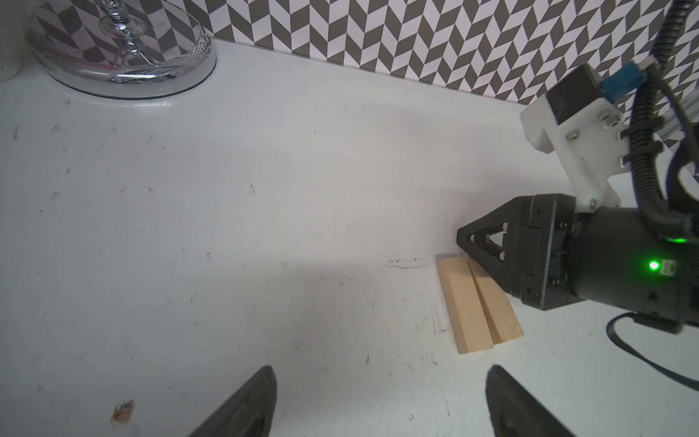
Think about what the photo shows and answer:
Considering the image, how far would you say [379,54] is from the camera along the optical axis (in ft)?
1.196

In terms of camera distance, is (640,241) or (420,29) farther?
(420,29)

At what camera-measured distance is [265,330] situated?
0.573 feet

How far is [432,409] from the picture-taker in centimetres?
17.7

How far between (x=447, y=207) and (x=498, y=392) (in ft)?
0.709

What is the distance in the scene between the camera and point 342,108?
0.313 meters

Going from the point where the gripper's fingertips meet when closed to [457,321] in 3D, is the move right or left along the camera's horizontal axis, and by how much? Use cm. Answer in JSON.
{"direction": "right", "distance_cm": 6.8}

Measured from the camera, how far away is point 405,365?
18.7 cm

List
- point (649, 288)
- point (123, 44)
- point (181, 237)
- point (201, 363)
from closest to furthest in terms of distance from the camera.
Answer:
1. point (649, 288)
2. point (201, 363)
3. point (181, 237)
4. point (123, 44)

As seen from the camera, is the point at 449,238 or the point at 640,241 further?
the point at 449,238

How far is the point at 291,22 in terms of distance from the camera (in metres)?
0.324

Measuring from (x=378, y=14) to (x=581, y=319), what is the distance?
41.8 cm

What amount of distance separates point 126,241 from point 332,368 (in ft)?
0.577

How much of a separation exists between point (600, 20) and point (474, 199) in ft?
1.127

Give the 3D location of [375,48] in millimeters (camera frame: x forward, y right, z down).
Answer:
(358, 0, -258)

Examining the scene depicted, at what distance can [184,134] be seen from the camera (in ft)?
0.777

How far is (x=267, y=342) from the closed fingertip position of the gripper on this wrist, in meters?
0.110

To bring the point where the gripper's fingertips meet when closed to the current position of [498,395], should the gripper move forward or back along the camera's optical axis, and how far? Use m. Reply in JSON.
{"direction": "back", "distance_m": 0.018}

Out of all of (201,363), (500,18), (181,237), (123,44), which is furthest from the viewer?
(500,18)

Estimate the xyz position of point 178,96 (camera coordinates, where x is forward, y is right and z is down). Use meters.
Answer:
(0.257, -0.208, -0.139)

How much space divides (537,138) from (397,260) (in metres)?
0.143

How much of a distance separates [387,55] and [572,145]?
30.2 cm

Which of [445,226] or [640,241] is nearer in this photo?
[640,241]

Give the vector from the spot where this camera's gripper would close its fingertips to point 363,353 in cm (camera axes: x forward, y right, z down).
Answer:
(9.0, -0.8, 3.1)

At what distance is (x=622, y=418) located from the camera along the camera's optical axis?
0.210 metres

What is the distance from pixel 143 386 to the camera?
0.145m

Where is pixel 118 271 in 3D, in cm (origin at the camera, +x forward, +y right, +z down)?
(17.0, -18.0, 2.3)
